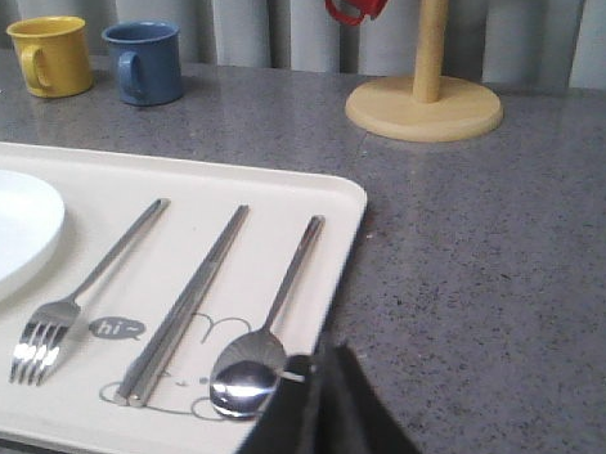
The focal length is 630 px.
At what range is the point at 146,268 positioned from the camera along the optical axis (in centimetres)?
40.1

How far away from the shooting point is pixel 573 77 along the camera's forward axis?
0.67m

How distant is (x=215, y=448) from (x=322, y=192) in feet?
0.77

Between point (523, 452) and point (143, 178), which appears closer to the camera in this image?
point (523, 452)

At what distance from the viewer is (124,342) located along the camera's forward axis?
13.50 inches

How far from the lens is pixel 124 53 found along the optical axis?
602mm

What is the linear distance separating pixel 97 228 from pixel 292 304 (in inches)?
6.33

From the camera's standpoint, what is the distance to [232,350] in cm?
31.8

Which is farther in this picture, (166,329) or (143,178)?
(143,178)

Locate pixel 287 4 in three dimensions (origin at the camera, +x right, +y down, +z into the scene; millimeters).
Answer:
(-17, -249, 710)

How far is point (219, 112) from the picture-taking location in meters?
0.62

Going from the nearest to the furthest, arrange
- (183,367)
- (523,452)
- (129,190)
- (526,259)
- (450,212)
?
(523,452) < (183,367) < (526,259) < (450,212) < (129,190)

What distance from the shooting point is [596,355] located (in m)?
0.33

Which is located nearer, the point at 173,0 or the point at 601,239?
the point at 601,239

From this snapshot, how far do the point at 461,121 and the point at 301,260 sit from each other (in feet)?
0.81

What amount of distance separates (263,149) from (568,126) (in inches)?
10.97

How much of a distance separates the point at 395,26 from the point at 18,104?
39.8cm

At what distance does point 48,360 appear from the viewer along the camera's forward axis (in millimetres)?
329

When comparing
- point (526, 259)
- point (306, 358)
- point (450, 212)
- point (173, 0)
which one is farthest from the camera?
point (173, 0)

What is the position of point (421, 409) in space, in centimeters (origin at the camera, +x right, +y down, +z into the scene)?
(5.6, 8.6, 30.0)

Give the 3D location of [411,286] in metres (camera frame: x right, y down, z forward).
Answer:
(0.065, 0.036, 0.381)

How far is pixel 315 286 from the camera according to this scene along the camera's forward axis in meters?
0.38

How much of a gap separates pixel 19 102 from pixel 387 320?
48.3 cm
